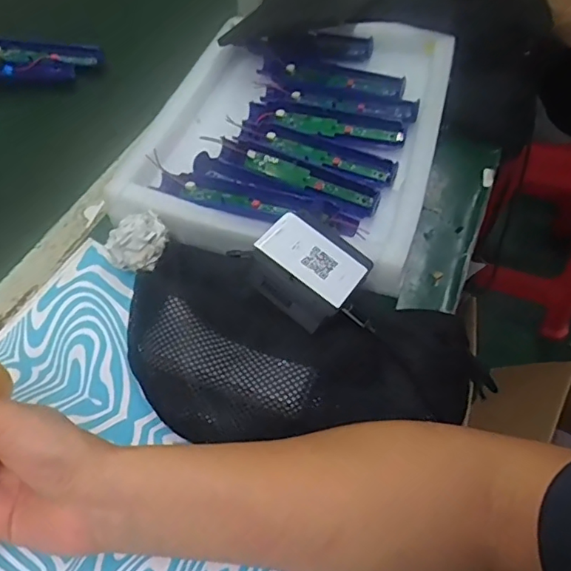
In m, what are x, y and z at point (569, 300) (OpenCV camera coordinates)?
(0.705, 0.038, 1.342)

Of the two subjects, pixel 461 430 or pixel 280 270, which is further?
pixel 280 270

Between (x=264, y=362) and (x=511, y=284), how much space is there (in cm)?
102.3

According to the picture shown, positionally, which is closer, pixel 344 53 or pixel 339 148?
pixel 339 148

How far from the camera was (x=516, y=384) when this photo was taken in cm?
105.7

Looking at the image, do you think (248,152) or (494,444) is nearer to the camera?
(494,444)

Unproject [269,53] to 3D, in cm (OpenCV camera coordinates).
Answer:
(-2.0, -28.6, 66.7)

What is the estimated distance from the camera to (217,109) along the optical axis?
611 millimetres

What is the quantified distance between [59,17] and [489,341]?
4.008 feet

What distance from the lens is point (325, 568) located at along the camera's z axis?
32.7cm

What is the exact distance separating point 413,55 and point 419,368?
0.382 meters

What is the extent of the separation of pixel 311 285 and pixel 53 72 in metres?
0.499

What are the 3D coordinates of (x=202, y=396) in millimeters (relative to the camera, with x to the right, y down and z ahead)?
(-64, 85, 415)

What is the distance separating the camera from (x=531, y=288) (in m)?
1.310

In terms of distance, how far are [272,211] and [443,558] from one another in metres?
0.299

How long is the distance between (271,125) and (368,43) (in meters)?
0.184

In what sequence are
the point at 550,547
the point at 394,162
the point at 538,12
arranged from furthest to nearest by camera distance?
the point at 538,12 → the point at 394,162 → the point at 550,547

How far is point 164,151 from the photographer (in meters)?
0.530

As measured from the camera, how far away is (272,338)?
0.429 metres

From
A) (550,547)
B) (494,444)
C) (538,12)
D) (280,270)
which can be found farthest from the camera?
(538,12)

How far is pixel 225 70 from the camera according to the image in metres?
0.637

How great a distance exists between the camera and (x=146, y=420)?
0.413 meters

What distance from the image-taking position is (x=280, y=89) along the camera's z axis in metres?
0.614
